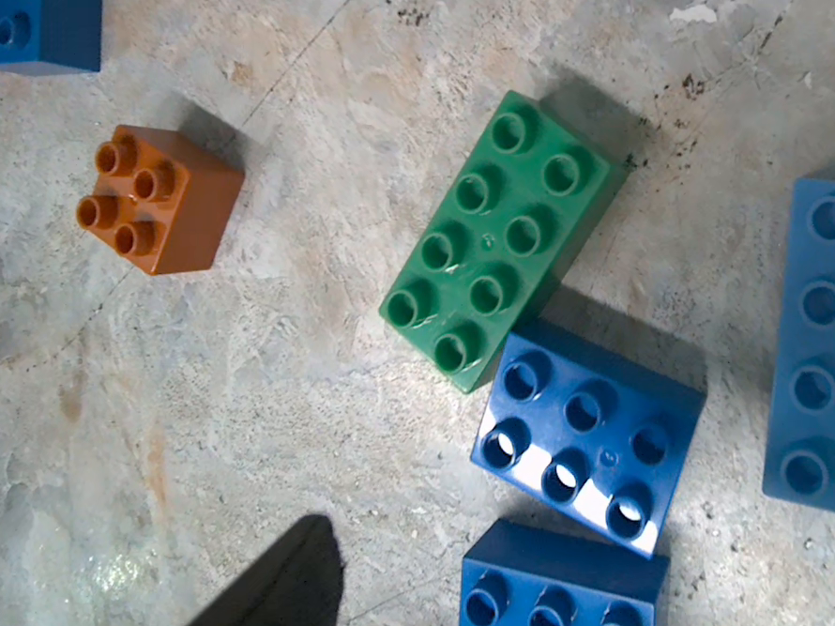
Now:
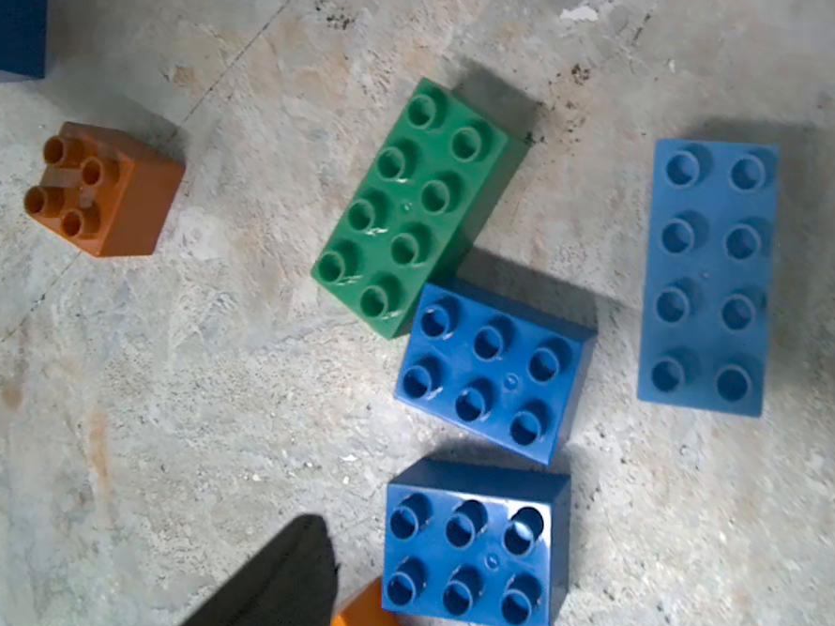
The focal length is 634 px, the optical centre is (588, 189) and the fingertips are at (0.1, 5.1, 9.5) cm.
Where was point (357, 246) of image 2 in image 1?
[433, 285]
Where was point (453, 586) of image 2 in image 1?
out of view
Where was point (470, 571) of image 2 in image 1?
out of view
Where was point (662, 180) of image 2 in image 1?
[805, 230]
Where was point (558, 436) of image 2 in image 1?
[661, 521]
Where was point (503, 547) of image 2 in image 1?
out of view
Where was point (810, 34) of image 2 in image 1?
out of view
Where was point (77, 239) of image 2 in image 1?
[131, 256]
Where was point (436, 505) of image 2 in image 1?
[517, 589]
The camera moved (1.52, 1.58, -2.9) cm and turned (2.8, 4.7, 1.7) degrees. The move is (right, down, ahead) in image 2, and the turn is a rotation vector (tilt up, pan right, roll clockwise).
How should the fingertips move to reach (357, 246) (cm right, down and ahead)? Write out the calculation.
Same point in image 1: (433, 285)
Lens distortion: small
With the camera's turn undone = (433, 285) rotated by (-2.8, -4.7, -1.7) degrees = (378, 325)
Shift in y = 325 - 246 = 79 px
Pixels from centre = 325 - 189 = 136 px
Depth = (focal length · move down - pixels from centre · move ahead) / shift = (634 · 1.58 - 136 · (-2.9)) / 79 = (1001.72 - (-394.4)) / 79 = 1396.12 / 79 = 17.7 cm
Right of the camera = (x - centre x) · depth / focal length = (357 - 588) · 17.7 / 634 = -6.4 cm
Down from the camera = (y - centre y) · depth / focal length = (246 - 189) · 17.7 / 634 = 1.6 cm
Offset = (right, down, depth) - fingertips = (-6.4, 1.6, 17.7) - (0.1, 5.1, 9.5) = (-6.5, -3.5, 8.2) cm
Between the fingers? no
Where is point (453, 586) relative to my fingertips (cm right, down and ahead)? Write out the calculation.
Same point in image 1: out of view, so can't triangulate
Depth ≈ 16.8 cm
Right of the camera ≈ -3.6 cm
Down from the camera ≈ 9.8 cm
Offset = (right, down, depth) - fingertips = (-3.6, 9.8, 16.8) - (0.1, 5.1, 9.5) = (-3.7, 4.7, 7.3) cm
Between the fingers? no
